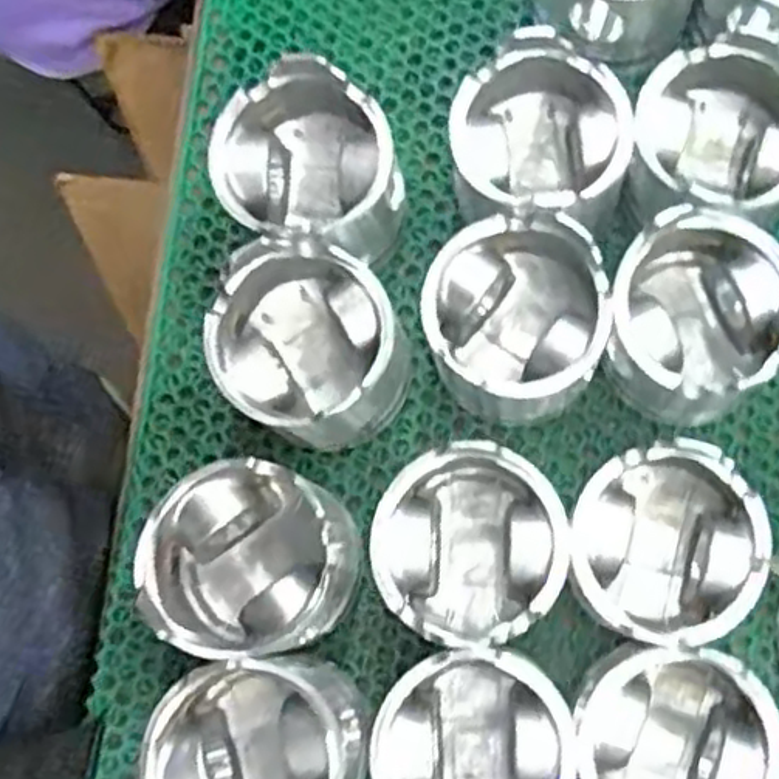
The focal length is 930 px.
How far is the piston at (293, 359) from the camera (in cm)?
48.9
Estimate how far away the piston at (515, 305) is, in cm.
49.3
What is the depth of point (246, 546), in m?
0.43
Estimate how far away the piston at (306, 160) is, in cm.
50.3
